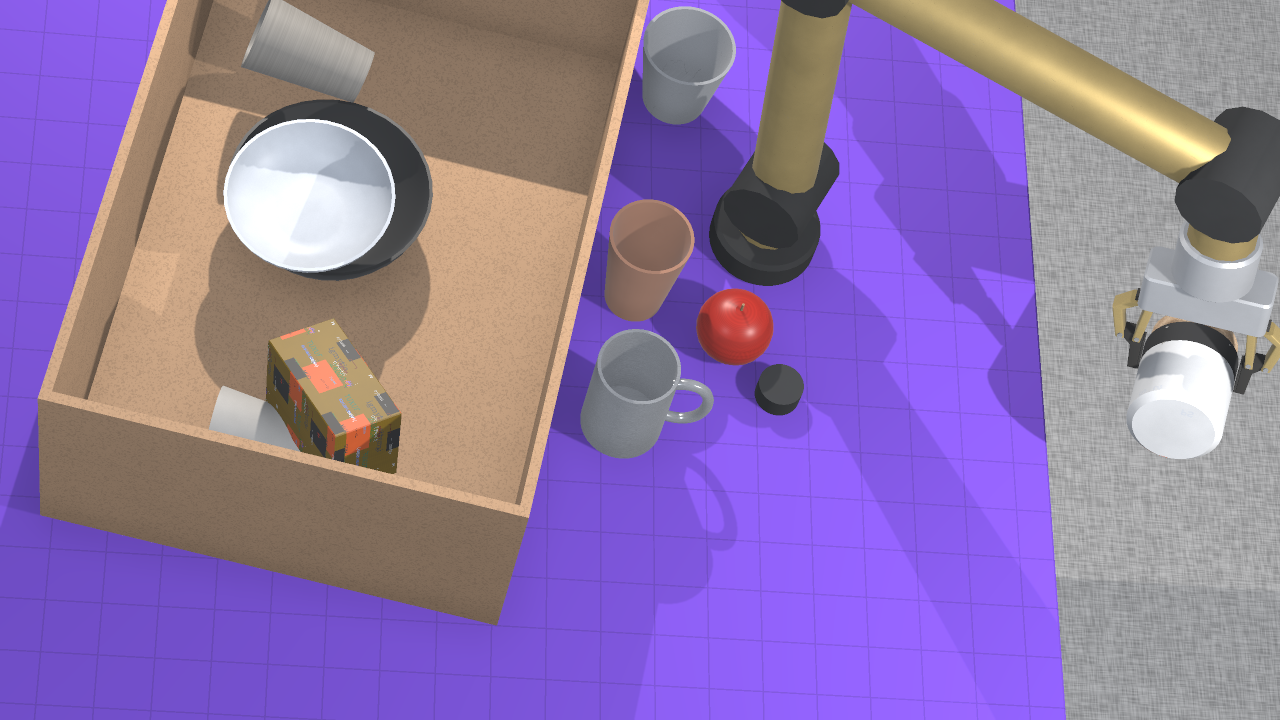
> What distance is the jar at (1183, 388) from the camera at? Round it. Answer in a sentence.
The camera is separated from the jar at (1183, 388) by 9 feet.
> Along the viewing direction, how far away is the cylinder at (779, 389)? Round it. Answer in a sentence.
The camera sees the cylinder at (779, 389) at a depth of 9 feet.
> is the box at (332, 398) further away than 4 feet from cam
Yes or no?
yes
> What's the depth to the spot at pixel (6, 379)? Round it. Answer in a sentence.
The spot at pixel (6, 379) sits 9 feet from the camera.
> How far does the camera sit from the cup at (306, 52)? Round it. Answer in a sentence.
The cup at (306, 52) has a depth from the camera of 9 feet.
> Depth to the spot at pixel (338, 341), please. Round it. Answer in a sentence.
The photo places the spot at pixel (338, 341) at a depth of 9 feet.
